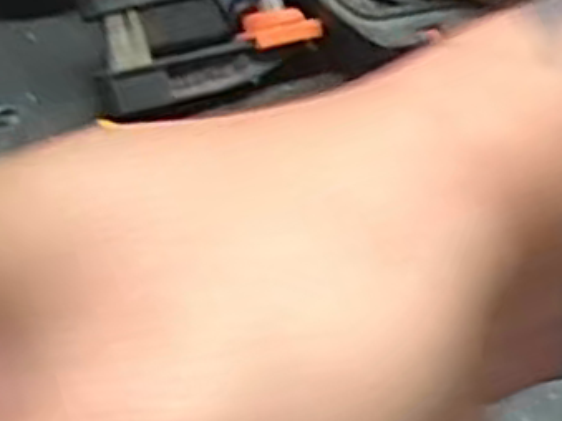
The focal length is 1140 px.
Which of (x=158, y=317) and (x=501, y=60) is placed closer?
(x=158, y=317)

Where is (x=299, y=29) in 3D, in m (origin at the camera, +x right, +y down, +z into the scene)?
(0.007, -0.066, 0.414)

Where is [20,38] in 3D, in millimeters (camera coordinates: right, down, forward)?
(-97, -64, 426)

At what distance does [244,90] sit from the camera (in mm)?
411

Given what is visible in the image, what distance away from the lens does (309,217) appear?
5.44 inches

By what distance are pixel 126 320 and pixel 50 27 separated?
319 mm

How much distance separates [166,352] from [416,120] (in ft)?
0.166

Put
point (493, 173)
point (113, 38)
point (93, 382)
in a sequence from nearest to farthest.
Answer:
point (93, 382)
point (493, 173)
point (113, 38)

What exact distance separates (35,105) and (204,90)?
5.9 centimetres

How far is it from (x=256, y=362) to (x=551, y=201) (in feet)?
0.179

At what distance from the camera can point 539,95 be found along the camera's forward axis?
160 millimetres

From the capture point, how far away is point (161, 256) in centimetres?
13.2

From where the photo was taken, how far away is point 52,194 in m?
0.144

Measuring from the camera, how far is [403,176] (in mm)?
147

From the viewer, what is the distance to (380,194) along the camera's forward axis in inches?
5.67

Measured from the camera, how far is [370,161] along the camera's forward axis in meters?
0.146

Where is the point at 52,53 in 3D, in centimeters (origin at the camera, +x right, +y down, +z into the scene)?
(-8.4, -5.8, 42.1)

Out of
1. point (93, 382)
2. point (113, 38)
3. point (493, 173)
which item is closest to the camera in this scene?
point (93, 382)

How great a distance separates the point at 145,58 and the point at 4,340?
27.1cm

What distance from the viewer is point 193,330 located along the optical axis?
126 millimetres

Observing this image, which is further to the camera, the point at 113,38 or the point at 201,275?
the point at 113,38

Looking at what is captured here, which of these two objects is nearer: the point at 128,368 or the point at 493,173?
the point at 128,368
